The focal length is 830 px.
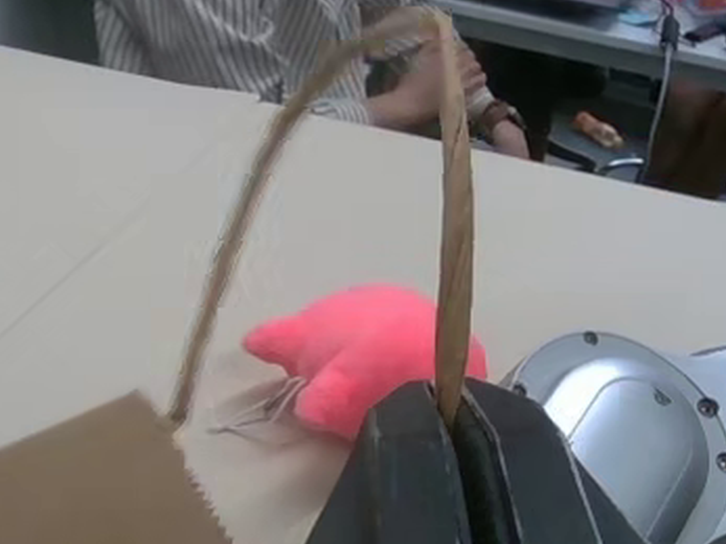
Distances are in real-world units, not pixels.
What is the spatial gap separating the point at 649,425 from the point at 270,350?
0.208 meters

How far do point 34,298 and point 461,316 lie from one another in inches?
16.54

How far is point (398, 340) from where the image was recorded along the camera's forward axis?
35.3 centimetres

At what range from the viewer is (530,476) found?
0.071 m

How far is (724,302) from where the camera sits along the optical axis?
21.77 inches

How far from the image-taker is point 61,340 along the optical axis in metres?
0.433

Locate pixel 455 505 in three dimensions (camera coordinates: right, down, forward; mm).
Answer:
(8, 20, 69)

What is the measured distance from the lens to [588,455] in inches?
7.37

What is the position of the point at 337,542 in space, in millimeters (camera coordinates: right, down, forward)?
(-2, 23, 69)

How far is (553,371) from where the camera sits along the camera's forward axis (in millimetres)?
203

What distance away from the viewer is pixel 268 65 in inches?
44.20

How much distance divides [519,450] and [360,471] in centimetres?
1.5

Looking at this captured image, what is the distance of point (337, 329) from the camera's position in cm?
36.0

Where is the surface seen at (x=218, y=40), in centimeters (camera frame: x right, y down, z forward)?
(-19.1, -30.0, 110.5)

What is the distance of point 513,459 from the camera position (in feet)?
0.240

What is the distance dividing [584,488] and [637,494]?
126 millimetres
